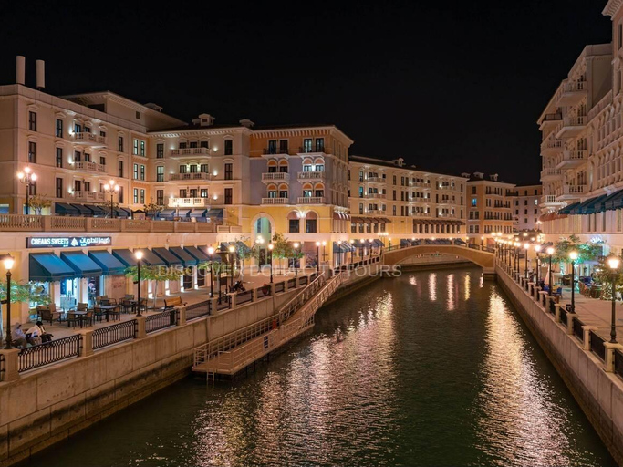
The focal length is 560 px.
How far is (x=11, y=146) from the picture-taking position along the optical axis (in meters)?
47.7

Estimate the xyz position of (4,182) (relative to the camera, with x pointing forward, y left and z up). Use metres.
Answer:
(48.39, 26.96, 4.44)

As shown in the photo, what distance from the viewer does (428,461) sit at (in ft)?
58.7

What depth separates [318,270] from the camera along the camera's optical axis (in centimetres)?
5779

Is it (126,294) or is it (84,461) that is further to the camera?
(126,294)

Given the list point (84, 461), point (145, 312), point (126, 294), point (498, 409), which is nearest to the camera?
point (84, 461)

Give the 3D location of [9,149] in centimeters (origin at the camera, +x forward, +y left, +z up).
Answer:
(4779, 2614, 730)

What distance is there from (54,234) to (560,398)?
2549 cm

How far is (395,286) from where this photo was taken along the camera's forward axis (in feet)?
229

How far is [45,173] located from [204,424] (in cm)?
3828

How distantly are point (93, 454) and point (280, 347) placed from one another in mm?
16077

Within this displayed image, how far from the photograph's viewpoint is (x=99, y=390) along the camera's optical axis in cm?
2014

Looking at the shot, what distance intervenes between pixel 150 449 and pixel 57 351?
15.4 feet

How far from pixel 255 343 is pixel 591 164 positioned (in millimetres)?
37316

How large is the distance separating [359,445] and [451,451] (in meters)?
3.00

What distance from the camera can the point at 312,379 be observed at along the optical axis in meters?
26.5

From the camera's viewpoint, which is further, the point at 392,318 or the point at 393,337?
the point at 392,318

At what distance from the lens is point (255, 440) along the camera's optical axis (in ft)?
63.3

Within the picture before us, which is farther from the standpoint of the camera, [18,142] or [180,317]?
[18,142]

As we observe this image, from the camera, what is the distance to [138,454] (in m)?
17.9

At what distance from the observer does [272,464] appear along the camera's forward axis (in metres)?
17.5

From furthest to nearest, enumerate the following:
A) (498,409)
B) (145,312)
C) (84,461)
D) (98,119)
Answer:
(98,119) → (145,312) → (498,409) → (84,461)

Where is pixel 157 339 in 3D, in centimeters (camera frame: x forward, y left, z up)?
(2392, 664, -457)
